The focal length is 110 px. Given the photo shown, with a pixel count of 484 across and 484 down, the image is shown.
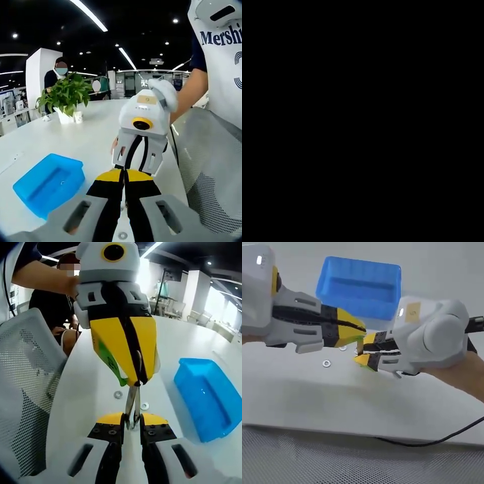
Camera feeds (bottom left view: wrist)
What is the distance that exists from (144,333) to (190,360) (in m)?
0.171

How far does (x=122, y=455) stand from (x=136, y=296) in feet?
0.626

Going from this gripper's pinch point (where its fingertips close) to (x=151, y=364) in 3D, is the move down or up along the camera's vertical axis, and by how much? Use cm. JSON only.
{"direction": "up", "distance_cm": 6.3}

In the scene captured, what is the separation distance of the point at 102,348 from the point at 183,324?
2.543ft

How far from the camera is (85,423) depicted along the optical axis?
134 mm

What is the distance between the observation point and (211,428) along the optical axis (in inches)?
3.51

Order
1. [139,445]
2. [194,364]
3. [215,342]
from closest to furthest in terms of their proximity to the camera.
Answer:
[139,445] → [194,364] → [215,342]

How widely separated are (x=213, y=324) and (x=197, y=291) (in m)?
1.618

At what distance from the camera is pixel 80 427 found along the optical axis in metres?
0.128

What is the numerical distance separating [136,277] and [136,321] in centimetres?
8.8

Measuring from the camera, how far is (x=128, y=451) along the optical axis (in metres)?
0.105

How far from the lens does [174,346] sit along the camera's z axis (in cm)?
33.9

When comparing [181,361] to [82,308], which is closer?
[82,308]

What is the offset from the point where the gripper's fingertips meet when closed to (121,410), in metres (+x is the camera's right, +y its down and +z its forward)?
(-0.019, 0.011, 0.033)

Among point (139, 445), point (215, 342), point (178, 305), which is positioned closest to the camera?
point (139, 445)

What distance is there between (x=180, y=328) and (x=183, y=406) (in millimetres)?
520

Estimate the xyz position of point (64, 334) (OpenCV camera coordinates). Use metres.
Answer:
(-0.357, -0.177, 0.587)

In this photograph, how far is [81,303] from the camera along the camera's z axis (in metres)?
0.080

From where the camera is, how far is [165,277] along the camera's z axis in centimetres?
131.5

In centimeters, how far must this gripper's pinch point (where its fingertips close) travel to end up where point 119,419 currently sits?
4.2

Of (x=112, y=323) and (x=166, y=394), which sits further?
(x=166, y=394)

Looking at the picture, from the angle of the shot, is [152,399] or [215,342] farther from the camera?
[215,342]

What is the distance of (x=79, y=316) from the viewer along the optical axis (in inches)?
3.35

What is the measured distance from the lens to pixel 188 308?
283.5 centimetres

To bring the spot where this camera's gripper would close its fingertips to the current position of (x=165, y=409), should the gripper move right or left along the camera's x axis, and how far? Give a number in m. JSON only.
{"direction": "right", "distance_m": 0.056}

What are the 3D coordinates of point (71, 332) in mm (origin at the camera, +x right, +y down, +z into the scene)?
(-316, -187, 601)

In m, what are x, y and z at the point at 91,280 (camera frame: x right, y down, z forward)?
(-0.040, -0.102, 0.100)
